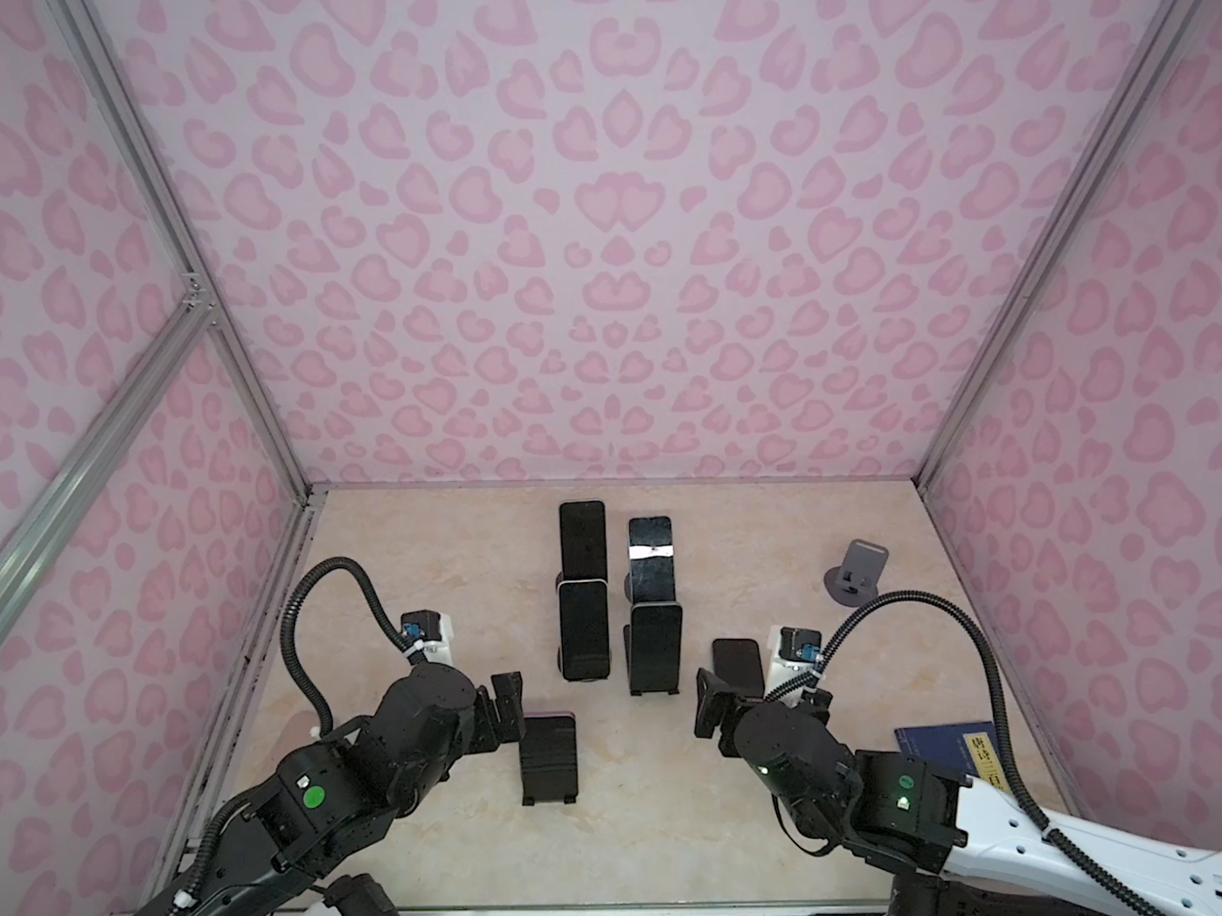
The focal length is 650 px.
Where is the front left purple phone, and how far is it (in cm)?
(546, 749), 80.4 cm
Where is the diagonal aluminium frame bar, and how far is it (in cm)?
(190, 315), 89.2 cm
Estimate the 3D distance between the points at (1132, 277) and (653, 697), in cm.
81.6
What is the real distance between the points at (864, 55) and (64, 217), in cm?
92.7
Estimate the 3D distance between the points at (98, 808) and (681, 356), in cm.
99.3
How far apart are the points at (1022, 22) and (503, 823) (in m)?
1.13
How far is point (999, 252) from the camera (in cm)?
93.5
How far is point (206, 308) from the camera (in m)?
0.93
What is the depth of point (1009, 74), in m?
0.78
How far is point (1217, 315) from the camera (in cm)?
71.6
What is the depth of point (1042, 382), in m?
0.96
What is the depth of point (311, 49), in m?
0.75
